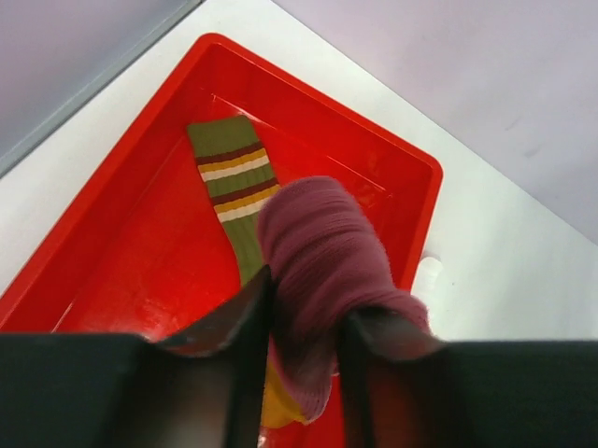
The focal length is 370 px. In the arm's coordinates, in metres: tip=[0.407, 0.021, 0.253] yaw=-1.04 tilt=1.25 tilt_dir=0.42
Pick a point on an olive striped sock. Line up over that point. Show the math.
Olive striped sock: at (235, 196)
Spot straight below the gripper: (300, 271)
Gap right in the image ≈ -0.003 m
Gap up in the image ≈ 0.132 m
Image right, in the arm's axes = (cos(yaw), sin(yaw)) = (cos(-1.04), sin(-1.04)) = (0.506, -0.862)
Image up, in the arm's axes = (-sin(yaw), cos(yaw)) = (0.862, 0.506)
Move = gap right × image right + gap up × image up = -0.003 × (0.506, -0.862) + 0.132 × (0.862, 0.506) = (0.112, 0.069) m
Goal = tip + move = (0.407, 0.021) + (0.112, 0.069) = (0.519, 0.090) m
Distance to move = √(0.112² + 0.069²) = 0.132 m
Lined up before the move (within 0.02 m)? 0.132 ≥ 0.02, so no
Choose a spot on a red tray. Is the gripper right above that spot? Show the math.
Red tray: at (121, 272)
Spot straight below the gripper: (300, 271)
Gap right in the image ≈ -0.104 m
Gap up in the image ≈ 0.045 m
Image right, in the arm's axes = (cos(yaw), sin(yaw)) = (cos(-1.04), sin(-1.04)) = (0.506, -0.862)
Image up, in the arm's axes = (-sin(yaw), cos(yaw)) = (0.862, 0.506)
Move = gap right × image right + gap up × image up = -0.104 × (0.506, -0.862) + 0.045 × (0.862, 0.506) = (-0.014, 0.112) m
Goal = tip + move = (0.407, 0.021) + (-0.014, 0.112) = (0.393, 0.133) m
Distance to move = √((-0.014)² + 0.112²) = 0.113 m
Lined up (within 0.02 m)? 0.113 ≥ 0.02, so no
